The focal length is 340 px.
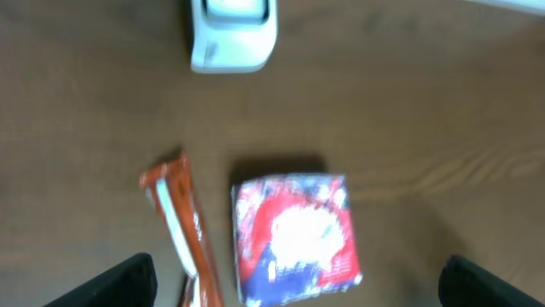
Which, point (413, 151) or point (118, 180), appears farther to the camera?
point (413, 151)

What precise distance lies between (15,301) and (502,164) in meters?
0.694

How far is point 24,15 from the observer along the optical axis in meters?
0.331

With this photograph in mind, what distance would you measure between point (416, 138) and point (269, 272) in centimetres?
31.6

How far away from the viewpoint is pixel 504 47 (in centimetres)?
62.8

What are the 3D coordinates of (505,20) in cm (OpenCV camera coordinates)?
(47.5, -27.2, 64.5)

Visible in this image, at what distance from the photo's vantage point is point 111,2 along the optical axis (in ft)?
1.189

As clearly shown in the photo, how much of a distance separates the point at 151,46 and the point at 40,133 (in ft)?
0.449

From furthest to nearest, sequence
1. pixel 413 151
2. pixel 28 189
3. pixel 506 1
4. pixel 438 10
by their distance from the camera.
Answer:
1. pixel 506 1
2. pixel 438 10
3. pixel 413 151
4. pixel 28 189

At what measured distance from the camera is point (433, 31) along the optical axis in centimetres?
55.2

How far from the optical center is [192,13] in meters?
0.336

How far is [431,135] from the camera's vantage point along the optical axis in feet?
1.676

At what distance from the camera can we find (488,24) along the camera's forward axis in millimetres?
620

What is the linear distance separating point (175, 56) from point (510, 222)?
59.7 centimetres

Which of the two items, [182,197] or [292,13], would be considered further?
[292,13]

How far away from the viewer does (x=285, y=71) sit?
42.9 cm

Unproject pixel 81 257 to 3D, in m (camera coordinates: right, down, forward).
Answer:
(-0.174, 0.095, 0.317)

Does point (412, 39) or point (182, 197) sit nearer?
point (182, 197)

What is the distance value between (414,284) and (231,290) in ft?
0.864

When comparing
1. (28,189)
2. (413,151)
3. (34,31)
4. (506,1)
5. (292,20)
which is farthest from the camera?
(506,1)

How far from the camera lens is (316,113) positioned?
0.437 m

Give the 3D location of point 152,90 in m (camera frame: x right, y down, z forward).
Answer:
(-0.126, -0.067, 0.364)

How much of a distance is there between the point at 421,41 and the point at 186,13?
0.375m
